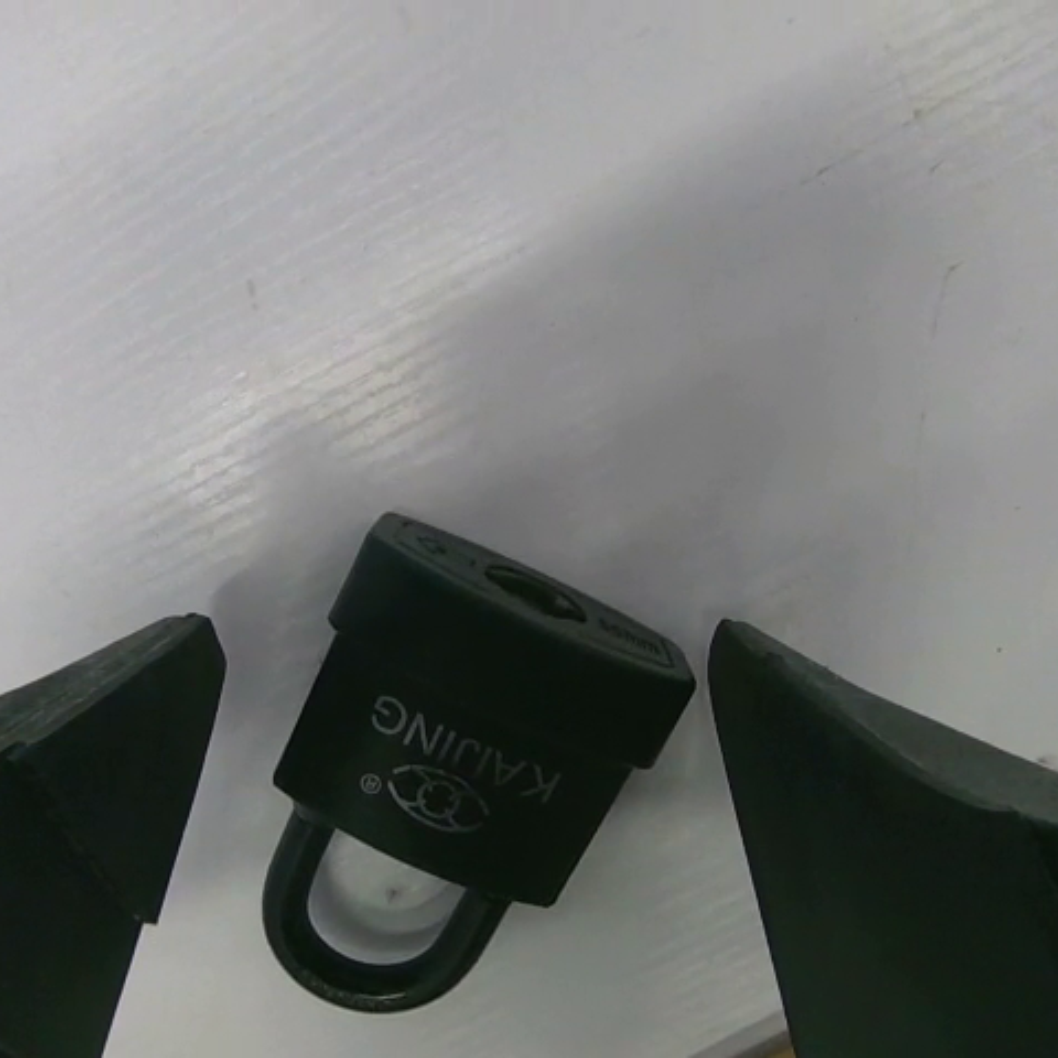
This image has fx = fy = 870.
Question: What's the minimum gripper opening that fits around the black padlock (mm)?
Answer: 50 mm.

